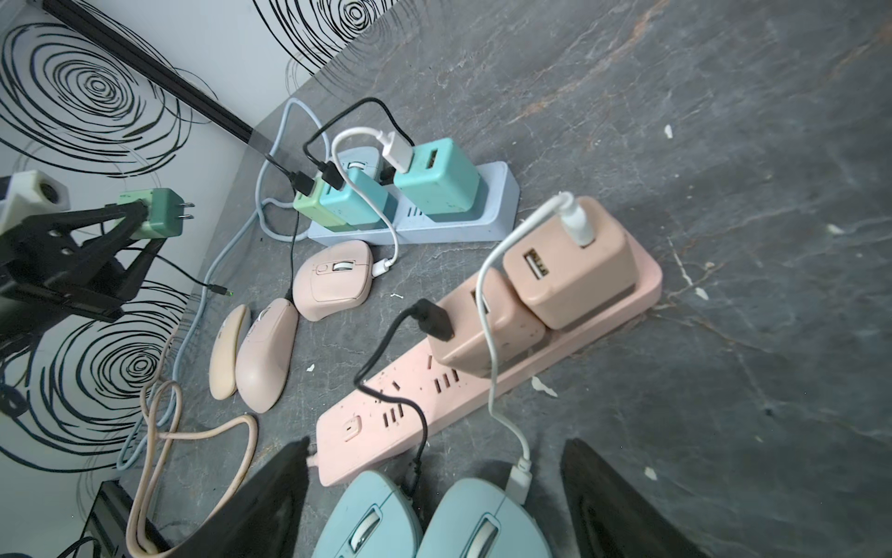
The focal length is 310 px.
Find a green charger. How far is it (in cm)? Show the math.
Pixel: (161, 213)
Opposite edges: (152, 189), (158, 238)
Size in the image = √((158 − 152)² + (238 − 189)²) = 49 px
Physical size ≈ 4.5 cm
Distance = focal length × physical size / size in the image = 310 × 4.5 / 49 = 28.5 cm
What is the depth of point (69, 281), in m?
0.26
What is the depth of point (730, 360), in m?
0.13
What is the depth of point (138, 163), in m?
0.63
